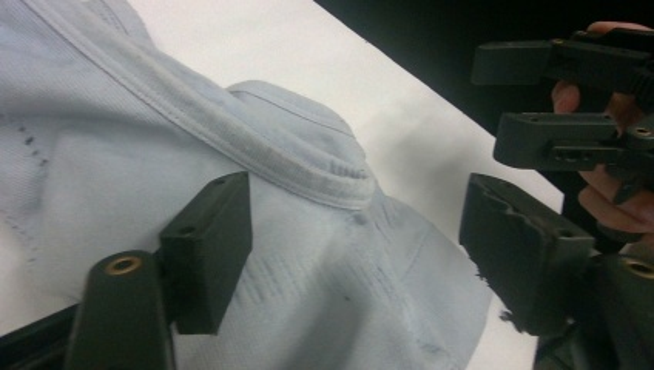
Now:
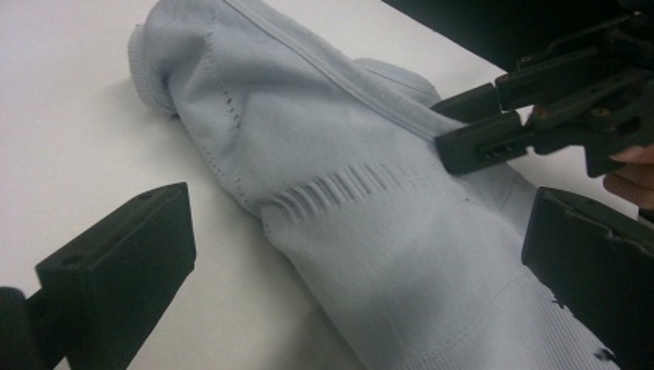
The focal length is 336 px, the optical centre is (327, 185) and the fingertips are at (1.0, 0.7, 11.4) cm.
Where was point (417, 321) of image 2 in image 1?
out of view
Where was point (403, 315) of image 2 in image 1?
out of view
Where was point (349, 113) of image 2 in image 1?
[204, 166]
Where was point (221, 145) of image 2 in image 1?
[19, 202]
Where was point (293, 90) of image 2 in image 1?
[125, 131]
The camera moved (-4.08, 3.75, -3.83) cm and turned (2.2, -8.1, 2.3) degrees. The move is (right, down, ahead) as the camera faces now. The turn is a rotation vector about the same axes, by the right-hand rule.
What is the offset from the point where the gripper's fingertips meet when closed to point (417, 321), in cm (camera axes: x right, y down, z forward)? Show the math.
In image 1: out of view, so can't triangulate
Depth ≈ 13.8 cm
Right of the camera = (x - centre x) * depth / focal length = (417 - 327) * 13.8 / 336 = 3.7 cm
Down from the camera = (y - centre y) * depth / focal length = (321 - 185) * 13.8 / 336 = 5.6 cm
From the fingertips = (right, down, depth) - fingertips = (3.7, 5.6, 13.8) - (1.0, 0.7, 11.4) = (2.7, 4.9, 2.4) cm
Between the fingers? no
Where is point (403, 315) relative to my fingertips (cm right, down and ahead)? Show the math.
In image 1: out of view, so can't triangulate
Depth ≈ 13.7 cm
Right of the camera = (x - centre x) * depth / focal length = (403 - 327) * 13.7 / 336 = 3.1 cm
Down from the camera = (y - centre y) * depth / focal length = (315 - 185) * 13.7 / 336 = 5.3 cm
From the fingertips = (right, down, depth) - fingertips = (3.1, 5.3, 13.7) - (1.0, 0.7, 11.4) = (2.1, 4.6, 2.3) cm
Between the fingers? no
